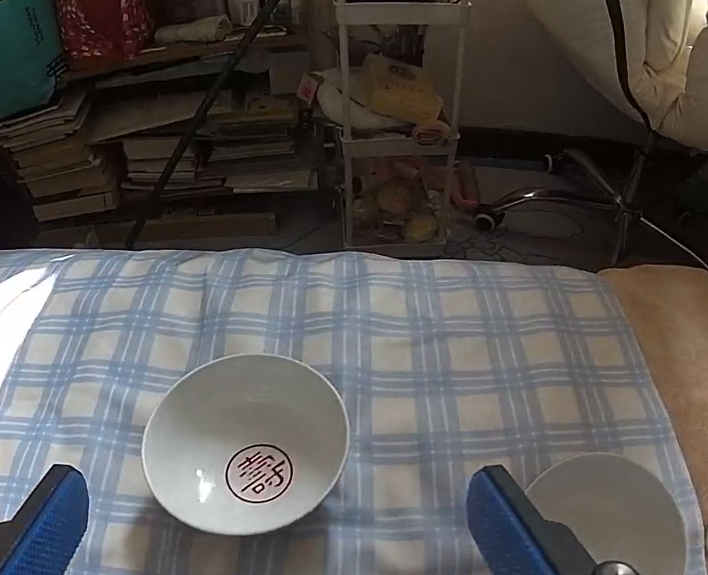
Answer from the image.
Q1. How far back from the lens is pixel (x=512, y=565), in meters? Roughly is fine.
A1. 0.08 meters

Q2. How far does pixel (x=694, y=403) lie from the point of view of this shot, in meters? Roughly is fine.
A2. 0.33 meters

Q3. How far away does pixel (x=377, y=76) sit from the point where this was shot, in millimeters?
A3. 801 millimeters

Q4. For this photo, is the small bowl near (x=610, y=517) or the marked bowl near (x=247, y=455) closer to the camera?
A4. the small bowl

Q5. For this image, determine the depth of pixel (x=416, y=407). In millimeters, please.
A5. 331 millimeters

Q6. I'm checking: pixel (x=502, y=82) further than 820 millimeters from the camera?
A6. yes

